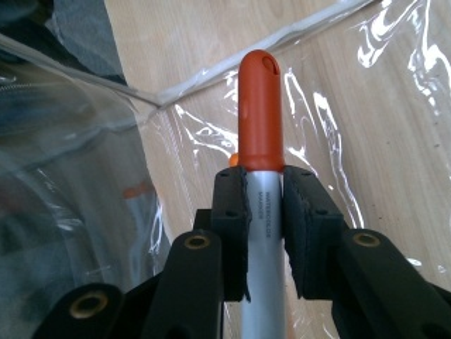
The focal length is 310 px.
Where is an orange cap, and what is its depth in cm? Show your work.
Pixel: (260, 112)
Edges: (238, 110), (281, 110)
Size in pixels = 281 - 238 = 43 px
Actual size ≈ 1.8 cm
Distance from the camera = focal length * actual size / size in pixels = 310 * 1.8 / 43 = 13.0 cm
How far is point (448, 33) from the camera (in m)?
0.176
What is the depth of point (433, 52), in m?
0.178
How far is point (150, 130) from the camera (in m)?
0.228
